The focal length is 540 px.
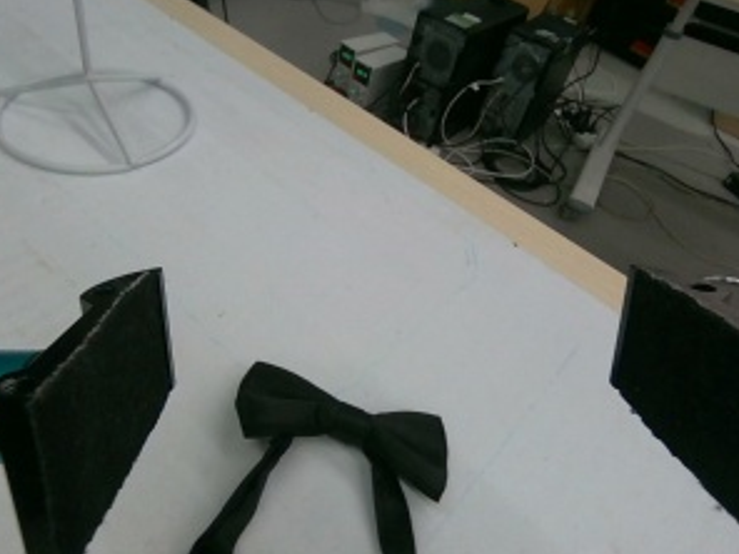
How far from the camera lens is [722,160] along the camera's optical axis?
2039 millimetres

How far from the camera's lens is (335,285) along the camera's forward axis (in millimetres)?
316

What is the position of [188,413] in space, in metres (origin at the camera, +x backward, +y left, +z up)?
(-0.243, 0.083, -0.062)

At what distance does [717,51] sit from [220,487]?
5.760 ft

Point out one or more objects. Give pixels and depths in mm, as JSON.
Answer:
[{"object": "thin strap", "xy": [235, 505], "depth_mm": 209}]

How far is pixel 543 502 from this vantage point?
250 millimetres

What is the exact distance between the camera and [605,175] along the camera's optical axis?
1797 mm

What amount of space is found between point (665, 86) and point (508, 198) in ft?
1.807

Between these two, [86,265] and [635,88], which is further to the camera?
[635,88]

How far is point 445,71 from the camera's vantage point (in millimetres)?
1533

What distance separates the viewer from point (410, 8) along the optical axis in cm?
247.9

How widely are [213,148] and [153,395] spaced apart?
330 millimetres

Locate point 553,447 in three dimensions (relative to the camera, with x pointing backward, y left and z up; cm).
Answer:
(-27.2, -8.9, -8.4)

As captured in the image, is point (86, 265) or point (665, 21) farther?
point (665, 21)

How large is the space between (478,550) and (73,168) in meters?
0.316

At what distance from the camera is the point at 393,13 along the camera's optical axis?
7.926 feet

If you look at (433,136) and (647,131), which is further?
(647,131)

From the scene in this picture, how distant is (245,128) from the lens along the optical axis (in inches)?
16.17
